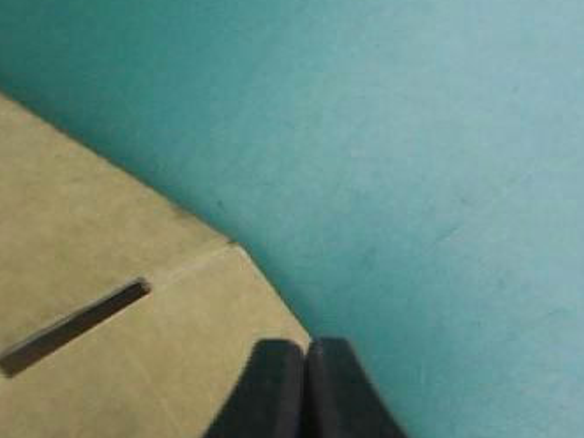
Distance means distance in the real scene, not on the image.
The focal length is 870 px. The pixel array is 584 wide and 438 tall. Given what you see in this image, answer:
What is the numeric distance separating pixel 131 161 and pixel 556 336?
143 millimetres

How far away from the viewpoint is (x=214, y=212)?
278 millimetres

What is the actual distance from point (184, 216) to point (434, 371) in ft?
0.298

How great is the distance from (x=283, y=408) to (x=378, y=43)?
195 mm

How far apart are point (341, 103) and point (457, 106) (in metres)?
0.037

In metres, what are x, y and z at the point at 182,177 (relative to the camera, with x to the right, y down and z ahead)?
(-0.035, -0.013, 0.279)

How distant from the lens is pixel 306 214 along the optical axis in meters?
0.275

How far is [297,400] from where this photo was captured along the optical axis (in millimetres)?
101

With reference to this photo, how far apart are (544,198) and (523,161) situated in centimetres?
1.3

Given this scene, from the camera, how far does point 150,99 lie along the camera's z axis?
281mm

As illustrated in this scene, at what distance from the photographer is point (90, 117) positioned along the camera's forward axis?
0.928ft

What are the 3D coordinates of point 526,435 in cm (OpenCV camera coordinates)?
(7.0, 6.4, 26.6)

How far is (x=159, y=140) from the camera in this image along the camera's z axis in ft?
0.920

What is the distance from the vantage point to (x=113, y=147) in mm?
282

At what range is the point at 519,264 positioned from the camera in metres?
0.268

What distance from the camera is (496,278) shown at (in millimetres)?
269

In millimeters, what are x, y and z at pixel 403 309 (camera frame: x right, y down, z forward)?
(34, 28, 271)

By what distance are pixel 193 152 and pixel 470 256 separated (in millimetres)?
93
